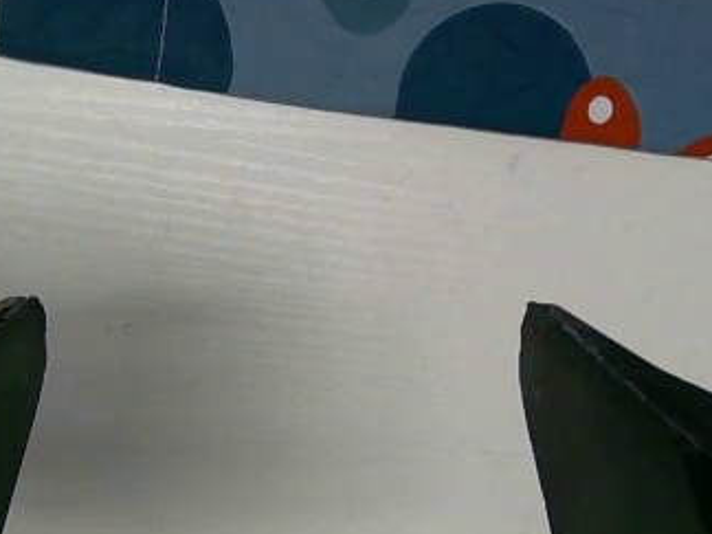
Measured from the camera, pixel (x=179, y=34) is 0.26m away.
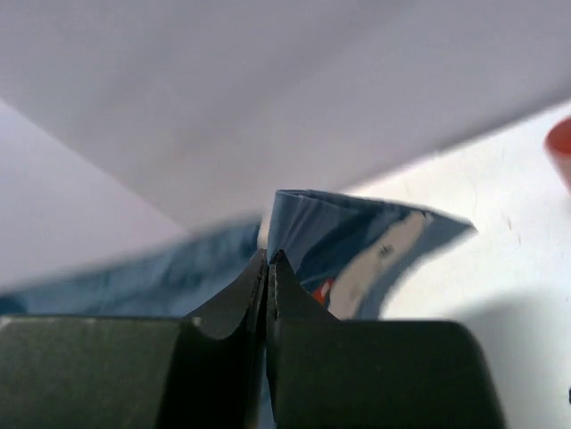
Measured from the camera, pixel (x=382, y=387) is 0.03m away.
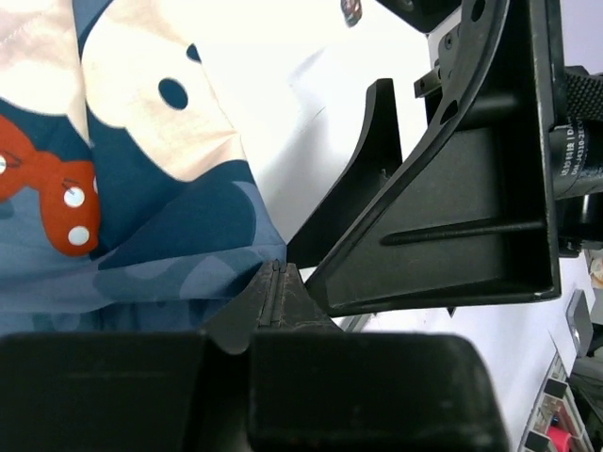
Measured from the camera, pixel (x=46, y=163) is 0.18m away.
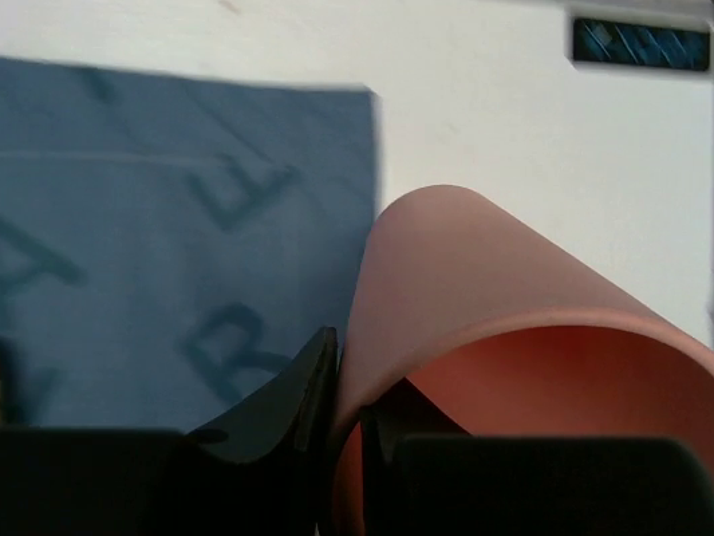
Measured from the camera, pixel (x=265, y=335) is 0.30m away.
